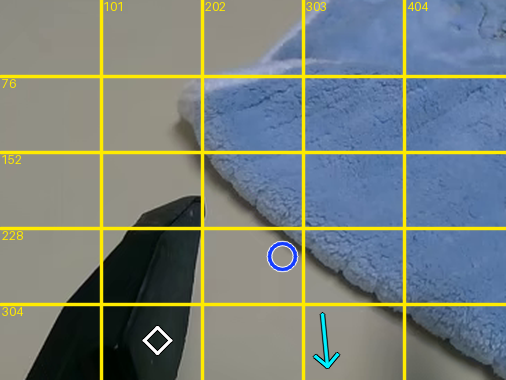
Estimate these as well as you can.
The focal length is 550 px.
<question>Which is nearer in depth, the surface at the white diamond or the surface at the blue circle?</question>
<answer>surface at the white diamond</answer>
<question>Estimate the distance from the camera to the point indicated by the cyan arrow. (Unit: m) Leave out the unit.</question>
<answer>0.157</answer>
